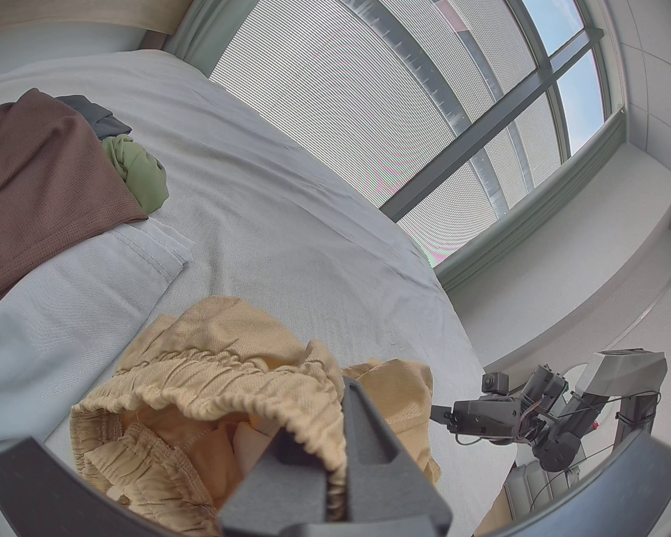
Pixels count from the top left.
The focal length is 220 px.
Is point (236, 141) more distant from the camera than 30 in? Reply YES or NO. NO
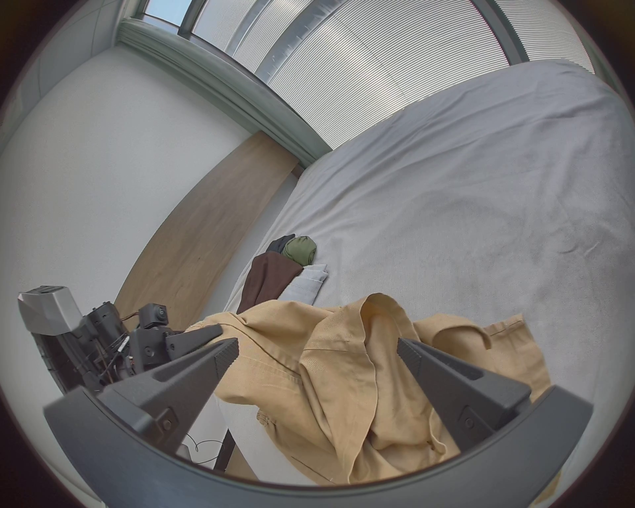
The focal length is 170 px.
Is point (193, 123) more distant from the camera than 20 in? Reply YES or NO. YES
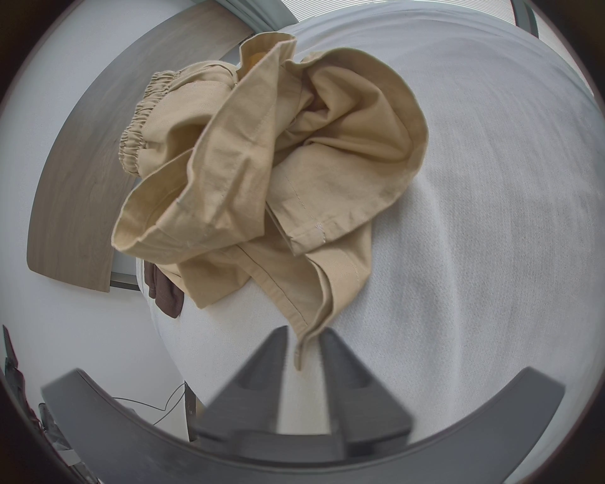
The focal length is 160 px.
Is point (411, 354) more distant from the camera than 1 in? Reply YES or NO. YES
